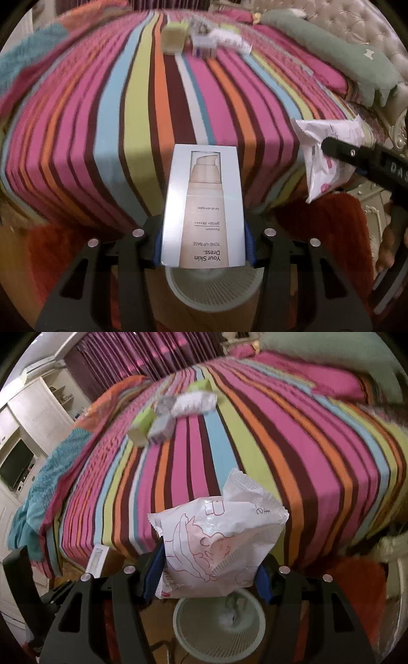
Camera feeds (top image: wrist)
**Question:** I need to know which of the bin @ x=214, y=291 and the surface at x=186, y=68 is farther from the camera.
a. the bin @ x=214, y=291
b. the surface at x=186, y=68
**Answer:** a.

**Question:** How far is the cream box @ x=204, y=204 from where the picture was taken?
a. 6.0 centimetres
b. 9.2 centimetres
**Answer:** b.

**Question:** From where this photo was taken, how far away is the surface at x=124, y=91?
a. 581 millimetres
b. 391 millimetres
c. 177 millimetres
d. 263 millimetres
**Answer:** c.

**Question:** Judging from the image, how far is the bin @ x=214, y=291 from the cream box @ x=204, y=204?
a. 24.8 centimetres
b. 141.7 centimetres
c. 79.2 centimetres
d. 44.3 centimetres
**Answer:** d.

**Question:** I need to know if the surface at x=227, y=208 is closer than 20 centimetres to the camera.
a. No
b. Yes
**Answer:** b.

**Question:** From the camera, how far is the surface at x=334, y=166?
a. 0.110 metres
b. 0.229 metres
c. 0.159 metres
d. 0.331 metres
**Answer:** a.

